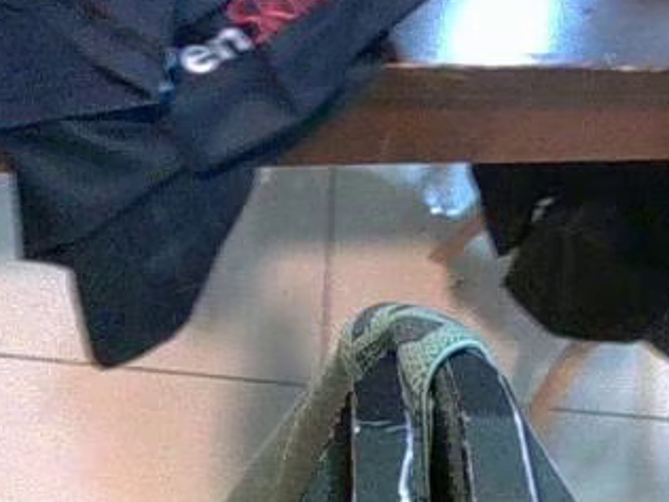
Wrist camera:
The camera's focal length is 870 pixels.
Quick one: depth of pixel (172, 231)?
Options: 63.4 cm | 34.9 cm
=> 34.9 cm
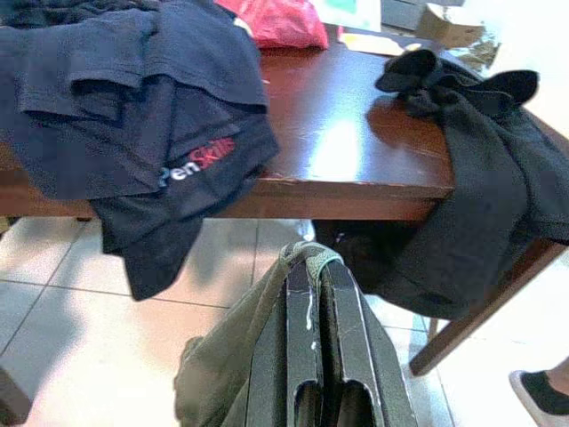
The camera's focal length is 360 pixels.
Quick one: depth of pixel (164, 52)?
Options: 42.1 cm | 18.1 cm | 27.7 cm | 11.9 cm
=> 27.7 cm
